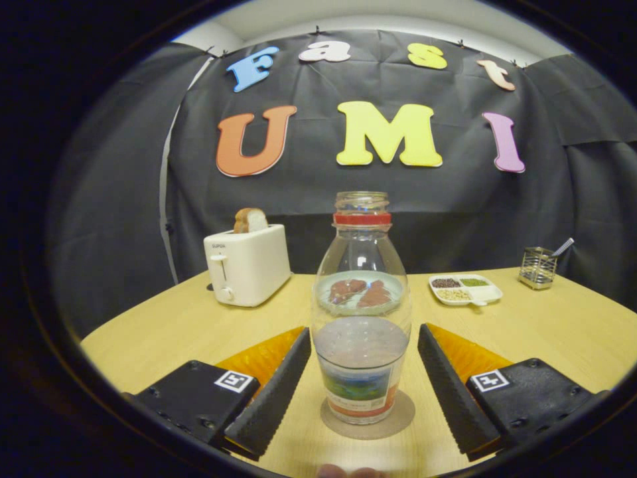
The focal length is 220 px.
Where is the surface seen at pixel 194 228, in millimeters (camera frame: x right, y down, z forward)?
(-476, -48, 730)

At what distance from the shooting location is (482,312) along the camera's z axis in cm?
29.7

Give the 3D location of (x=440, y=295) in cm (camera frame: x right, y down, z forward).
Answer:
(24.1, 13.2, 37.2)

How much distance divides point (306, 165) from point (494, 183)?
2.097 feet

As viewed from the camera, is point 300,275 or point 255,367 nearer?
point 255,367

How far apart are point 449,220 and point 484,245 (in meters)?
0.177

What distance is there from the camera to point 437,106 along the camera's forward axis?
0.554m

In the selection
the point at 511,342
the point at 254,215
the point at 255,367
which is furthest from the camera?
the point at 254,215

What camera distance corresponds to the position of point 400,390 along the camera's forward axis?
16.3 cm

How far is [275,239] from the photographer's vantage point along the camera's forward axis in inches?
19.54

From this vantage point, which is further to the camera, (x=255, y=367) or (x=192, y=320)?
(x=192, y=320)

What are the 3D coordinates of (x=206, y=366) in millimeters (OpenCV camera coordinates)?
(-62, 70, 79)

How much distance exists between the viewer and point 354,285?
10.6 cm

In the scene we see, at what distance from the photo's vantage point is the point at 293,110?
0.628 meters

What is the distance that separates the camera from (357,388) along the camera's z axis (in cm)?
10.7

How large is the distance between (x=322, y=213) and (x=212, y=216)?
392 mm

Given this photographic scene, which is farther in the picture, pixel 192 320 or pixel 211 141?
pixel 211 141

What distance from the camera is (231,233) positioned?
0.484 metres

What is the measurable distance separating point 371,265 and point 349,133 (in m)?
0.640

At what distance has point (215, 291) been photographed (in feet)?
1.362

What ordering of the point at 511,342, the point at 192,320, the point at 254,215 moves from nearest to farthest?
1. the point at 511,342
2. the point at 192,320
3. the point at 254,215

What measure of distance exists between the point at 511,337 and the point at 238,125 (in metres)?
1.002

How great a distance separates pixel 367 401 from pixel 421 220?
1.941ft
